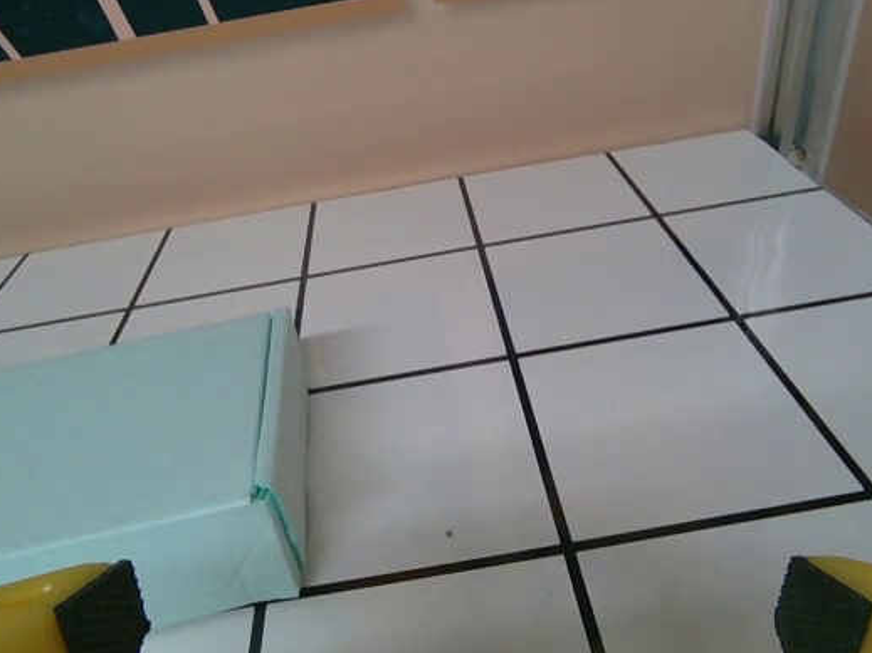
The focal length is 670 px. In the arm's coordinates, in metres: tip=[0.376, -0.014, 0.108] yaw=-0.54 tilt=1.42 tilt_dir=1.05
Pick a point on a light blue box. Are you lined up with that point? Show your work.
Light blue box: at (155, 450)
Spot straight below the gripper: below the image
Error right in the image: about -0.104 m
Error up in the image: about 0.098 m
Image right, in the arm's axes = (cos(yaw), sin(yaw)) = (cos(-0.54), sin(-0.54)) = (0.858, -0.514)
Image up, in the arm's axes = (-sin(yaw), cos(yaw)) = (0.514, 0.858)
Move = error right * image right + error up * image up = -0.104 * (0.858, -0.514) + 0.098 * (0.514, 0.858) = (-0.039, 0.138) m
Goal = tip + move = (0.376, -0.014) + (-0.039, 0.138) = (0.337, 0.124) m
Distance to move = sqrt((-0.039)^2 + 0.138^2) = 0.143 m
Lined up (within 0.02 m)? 0.143 >= 0.02, so no
